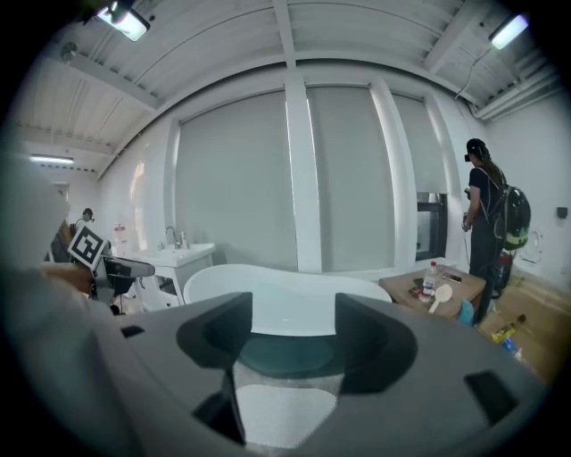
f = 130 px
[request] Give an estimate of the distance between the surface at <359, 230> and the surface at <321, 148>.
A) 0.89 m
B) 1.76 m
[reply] A
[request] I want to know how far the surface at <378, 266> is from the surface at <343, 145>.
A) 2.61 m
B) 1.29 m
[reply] B
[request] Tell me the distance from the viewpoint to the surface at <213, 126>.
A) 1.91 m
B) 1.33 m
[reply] B
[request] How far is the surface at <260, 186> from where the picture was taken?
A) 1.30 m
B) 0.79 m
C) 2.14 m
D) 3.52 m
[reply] A
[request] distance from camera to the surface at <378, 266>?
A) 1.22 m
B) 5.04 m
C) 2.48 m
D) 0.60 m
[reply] A
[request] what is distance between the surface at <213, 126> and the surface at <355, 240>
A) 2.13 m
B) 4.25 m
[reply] A
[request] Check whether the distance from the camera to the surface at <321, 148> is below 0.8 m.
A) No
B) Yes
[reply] A
